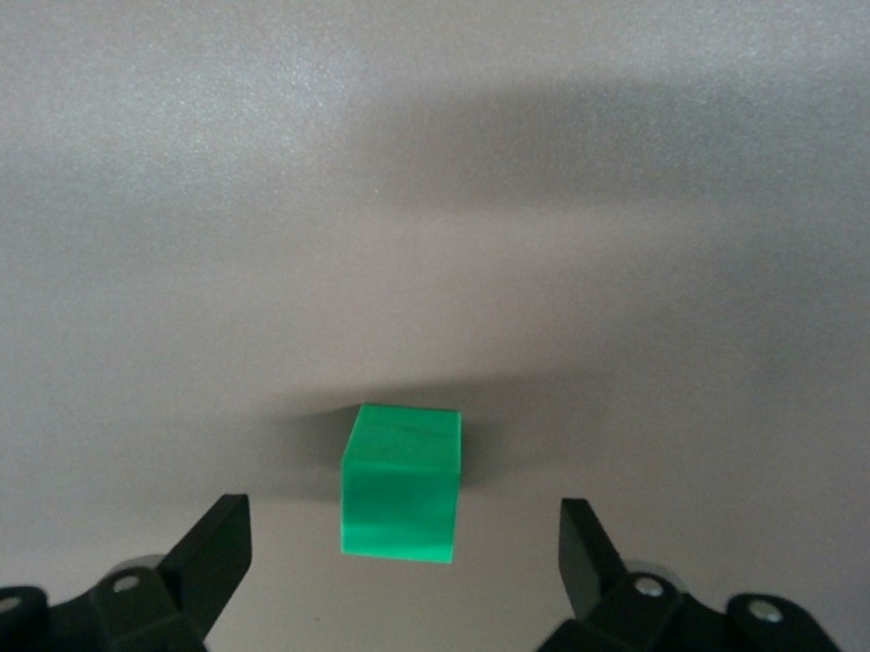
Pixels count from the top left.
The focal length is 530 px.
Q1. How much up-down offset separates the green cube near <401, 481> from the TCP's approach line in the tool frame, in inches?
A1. That's 0.9 inches up, gripper frame.

